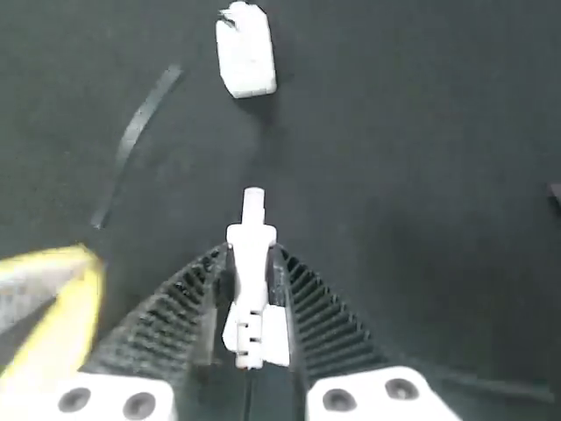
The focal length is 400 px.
Guess how far the white two-prong plug @ column 250, row 281 is from the lens. In cm, please.
approx. 12.2cm
Give me the depth of the point at column 401, row 343. In cm, please.
approx. 22.1cm
The point at column 522, row 134 is how far from the camera in cm?
approx. 23.1cm
How far does the camera sit from the point at column 142, row 106 in cm?
approx. 25.1cm
Now find how far the white outlet socket @ column 246, row 57 is from the white two-prong plug @ column 250, row 281. In cm, please.
approx. 15.1cm
Let me know whether the point at column 402, row 43 is farther from the camera than 60cm.
no
